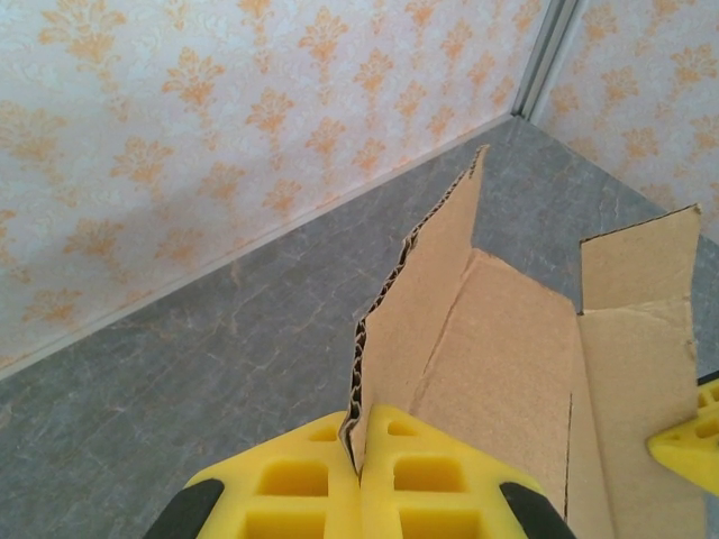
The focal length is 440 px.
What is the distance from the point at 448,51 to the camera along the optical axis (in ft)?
1.926

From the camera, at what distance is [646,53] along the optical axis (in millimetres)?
609

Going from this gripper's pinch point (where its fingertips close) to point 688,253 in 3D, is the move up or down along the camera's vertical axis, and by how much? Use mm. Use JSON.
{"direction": "up", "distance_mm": 42}

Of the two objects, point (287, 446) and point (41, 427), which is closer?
point (287, 446)

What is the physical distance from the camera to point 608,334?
0.200 metres

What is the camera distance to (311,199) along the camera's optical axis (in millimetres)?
613

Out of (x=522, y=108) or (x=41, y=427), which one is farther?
(x=522, y=108)

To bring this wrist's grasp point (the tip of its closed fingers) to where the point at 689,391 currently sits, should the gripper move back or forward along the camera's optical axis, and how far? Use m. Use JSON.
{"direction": "forward", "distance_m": 0.118}

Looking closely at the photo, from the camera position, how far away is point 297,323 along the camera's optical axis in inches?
19.89

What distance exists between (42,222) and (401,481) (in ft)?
1.466

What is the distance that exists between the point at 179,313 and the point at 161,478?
17.7 cm

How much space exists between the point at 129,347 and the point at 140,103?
25.7 cm

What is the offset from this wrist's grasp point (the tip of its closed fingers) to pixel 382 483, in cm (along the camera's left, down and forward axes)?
(-0.3, -0.4, -3.0)

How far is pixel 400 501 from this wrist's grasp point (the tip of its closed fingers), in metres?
0.035

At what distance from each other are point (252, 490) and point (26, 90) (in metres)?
0.389

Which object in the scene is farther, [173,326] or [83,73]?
[173,326]

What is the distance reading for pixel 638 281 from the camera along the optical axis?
0.621 ft

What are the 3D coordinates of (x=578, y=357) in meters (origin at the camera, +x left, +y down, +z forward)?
(-0.101, 0.039, 0.198)

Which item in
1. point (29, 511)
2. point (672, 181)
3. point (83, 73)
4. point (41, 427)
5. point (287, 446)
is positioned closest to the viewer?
point (287, 446)

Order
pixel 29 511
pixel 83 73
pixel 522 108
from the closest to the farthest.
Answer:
1. pixel 83 73
2. pixel 29 511
3. pixel 522 108

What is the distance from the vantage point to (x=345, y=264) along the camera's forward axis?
21.95 inches

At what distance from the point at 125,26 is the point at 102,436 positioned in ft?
1.203

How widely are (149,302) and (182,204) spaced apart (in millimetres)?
125

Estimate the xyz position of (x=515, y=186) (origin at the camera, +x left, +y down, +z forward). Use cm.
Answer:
(-23.9, -12.4, 65.3)

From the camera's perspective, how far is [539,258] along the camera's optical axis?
57.3 centimetres

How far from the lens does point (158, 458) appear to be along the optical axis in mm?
415

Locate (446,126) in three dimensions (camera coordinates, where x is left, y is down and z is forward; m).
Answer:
(-0.147, -0.229, 0.700)
